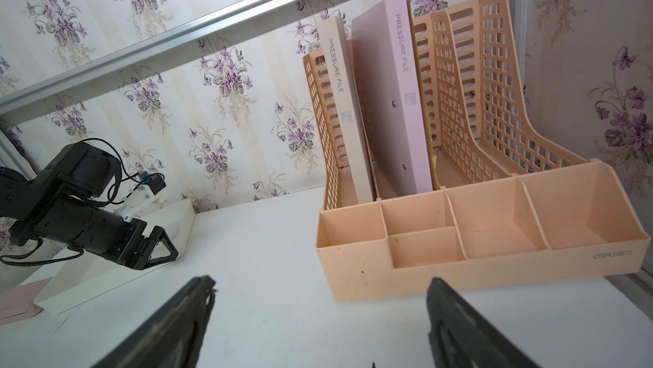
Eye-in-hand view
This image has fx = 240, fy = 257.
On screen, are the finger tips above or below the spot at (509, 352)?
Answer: In the photo, the finger tips are above the spot at (509, 352).
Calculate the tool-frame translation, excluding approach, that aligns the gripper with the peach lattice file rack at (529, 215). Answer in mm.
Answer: The gripper should go 241 millimeters right and 91 millimeters down.
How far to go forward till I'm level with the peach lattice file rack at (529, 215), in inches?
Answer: 5.9 inches or so.
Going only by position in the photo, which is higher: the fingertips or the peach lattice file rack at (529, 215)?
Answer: The peach lattice file rack at (529, 215) is higher in the photo.
